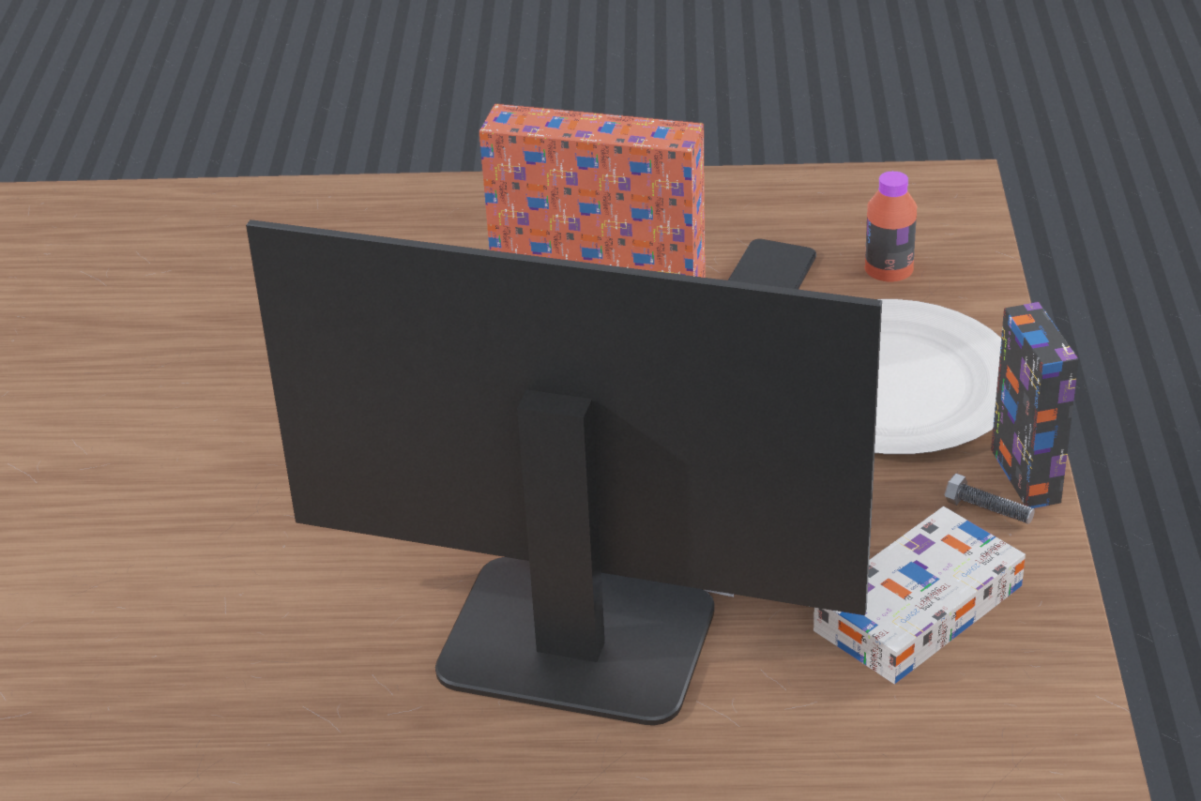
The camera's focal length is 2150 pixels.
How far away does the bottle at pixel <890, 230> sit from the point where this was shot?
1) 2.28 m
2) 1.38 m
1) 2.28 m
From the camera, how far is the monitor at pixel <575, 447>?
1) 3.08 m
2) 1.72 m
2) 1.72 m
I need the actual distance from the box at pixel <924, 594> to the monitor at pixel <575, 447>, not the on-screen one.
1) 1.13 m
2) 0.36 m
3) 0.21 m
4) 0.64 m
2) 0.36 m
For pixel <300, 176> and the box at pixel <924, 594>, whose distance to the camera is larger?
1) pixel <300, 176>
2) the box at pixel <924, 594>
1) pixel <300, 176>
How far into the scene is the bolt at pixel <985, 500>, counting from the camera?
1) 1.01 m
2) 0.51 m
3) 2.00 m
3) 2.00 m
